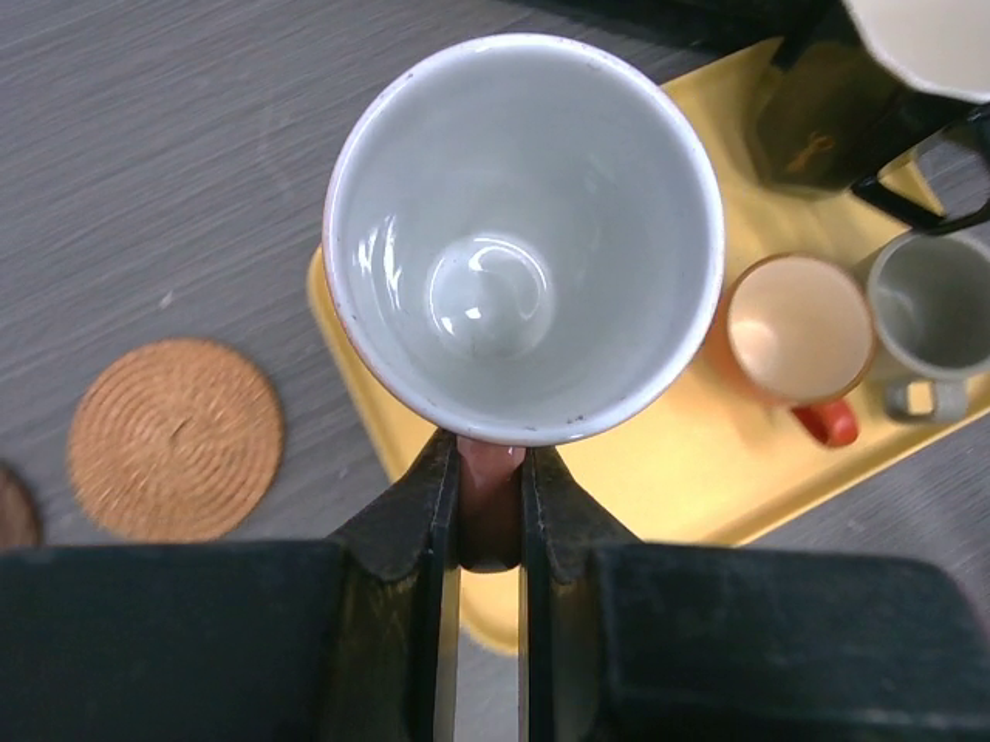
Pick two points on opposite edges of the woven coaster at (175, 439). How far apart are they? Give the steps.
True size ≈ 10.1 cm
Edges: (68, 440), (283, 440)
Apparent size = 283 - 68 = 215 px
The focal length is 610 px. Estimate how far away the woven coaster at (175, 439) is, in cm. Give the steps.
Distance = focal length * true size / apparent size = 610 * 10.1 / 215 = 28.7 cm
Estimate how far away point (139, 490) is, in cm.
27.8
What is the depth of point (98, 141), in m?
0.312
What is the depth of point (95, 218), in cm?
30.5
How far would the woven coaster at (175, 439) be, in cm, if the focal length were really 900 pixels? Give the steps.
Distance = focal length * true size / apparent size = 900 * 10.1 / 215 = 42.3 cm
